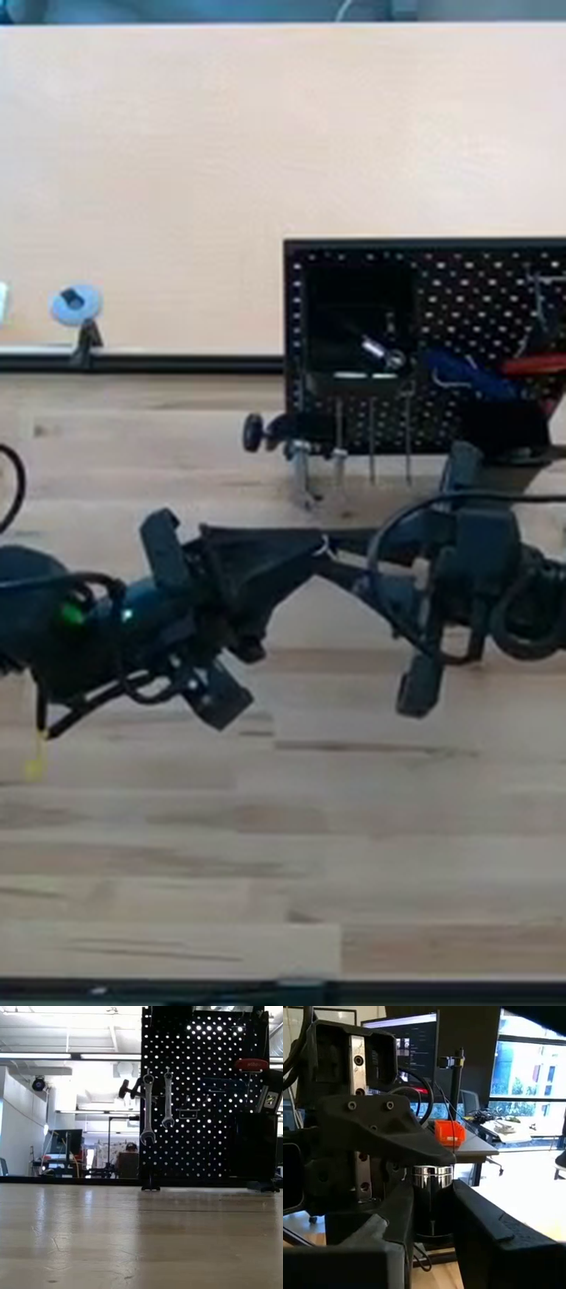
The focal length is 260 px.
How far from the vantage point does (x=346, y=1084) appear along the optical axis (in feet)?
0.517

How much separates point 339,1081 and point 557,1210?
1.202 metres

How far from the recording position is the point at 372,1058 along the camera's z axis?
0.564ft

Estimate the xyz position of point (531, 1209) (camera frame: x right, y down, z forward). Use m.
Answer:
(0.460, 0.270, 1.127)

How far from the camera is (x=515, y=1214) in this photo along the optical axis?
1084mm

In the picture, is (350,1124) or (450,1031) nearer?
(350,1124)

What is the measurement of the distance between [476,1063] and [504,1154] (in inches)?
52.95

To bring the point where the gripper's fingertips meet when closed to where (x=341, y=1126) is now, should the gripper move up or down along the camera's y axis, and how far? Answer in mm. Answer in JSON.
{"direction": "up", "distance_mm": 30}

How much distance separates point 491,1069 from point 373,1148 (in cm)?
346.8

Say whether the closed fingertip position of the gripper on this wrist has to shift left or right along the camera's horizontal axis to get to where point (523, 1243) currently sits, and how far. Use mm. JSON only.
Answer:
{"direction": "right", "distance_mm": 19}

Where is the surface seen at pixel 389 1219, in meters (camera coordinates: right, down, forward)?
(-0.010, 0.020, 0.071)

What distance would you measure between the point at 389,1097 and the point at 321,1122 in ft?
0.138

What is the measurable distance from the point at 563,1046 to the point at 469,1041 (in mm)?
1665

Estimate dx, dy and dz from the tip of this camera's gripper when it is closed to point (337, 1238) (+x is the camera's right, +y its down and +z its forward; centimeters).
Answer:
(-5.4, 3.4, 3.4)

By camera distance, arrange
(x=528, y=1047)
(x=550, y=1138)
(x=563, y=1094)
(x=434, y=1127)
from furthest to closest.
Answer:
(x=563, y=1094) → (x=528, y=1047) → (x=550, y=1138) → (x=434, y=1127)

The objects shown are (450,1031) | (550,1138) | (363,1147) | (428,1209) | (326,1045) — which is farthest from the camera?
(450,1031)

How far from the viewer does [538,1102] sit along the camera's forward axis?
3966mm

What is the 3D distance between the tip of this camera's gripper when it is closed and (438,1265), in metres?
0.649

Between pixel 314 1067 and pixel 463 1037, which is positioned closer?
pixel 314 1067

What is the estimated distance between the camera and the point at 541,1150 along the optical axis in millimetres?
3993

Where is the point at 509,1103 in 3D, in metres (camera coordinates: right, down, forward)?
(1.237, -0.638, 3.811)

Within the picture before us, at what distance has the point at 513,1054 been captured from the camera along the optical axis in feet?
11.910

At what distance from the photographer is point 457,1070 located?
4.473ft

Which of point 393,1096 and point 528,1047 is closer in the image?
point 393,1096

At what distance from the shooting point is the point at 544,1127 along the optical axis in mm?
2443

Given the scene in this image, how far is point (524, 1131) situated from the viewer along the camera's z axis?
90.40 inches

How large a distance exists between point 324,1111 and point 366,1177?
5.1 centimetres
